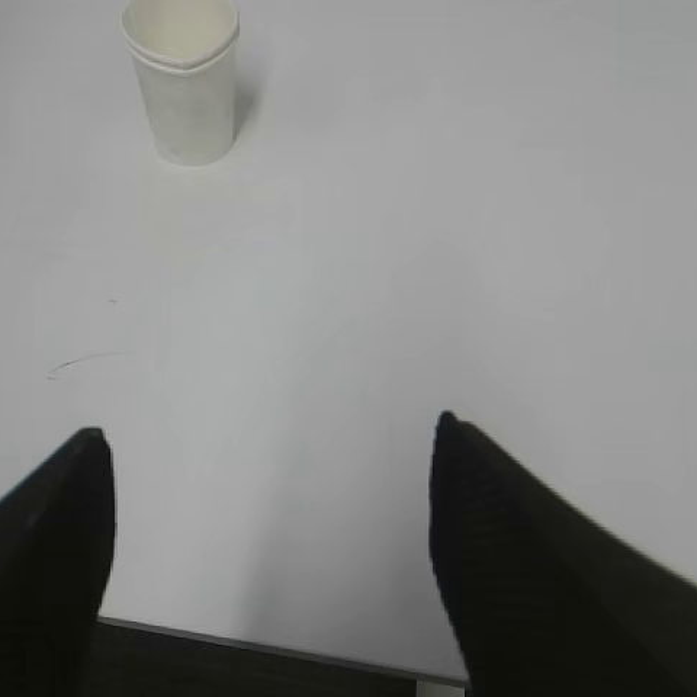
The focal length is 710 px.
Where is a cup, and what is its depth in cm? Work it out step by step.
Location: (182, 80)
Edge pixels: (138, 83), (235, 83)
Size in pixels = 235 - 138 = 97 px
Real size: about 5.9 cm
Distance = focal length * real size / size in pixels = 710 * 5.9 / 97 = 43.2 cm
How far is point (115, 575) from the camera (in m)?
0.319
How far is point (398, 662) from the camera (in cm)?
30.1
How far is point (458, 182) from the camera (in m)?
0.461
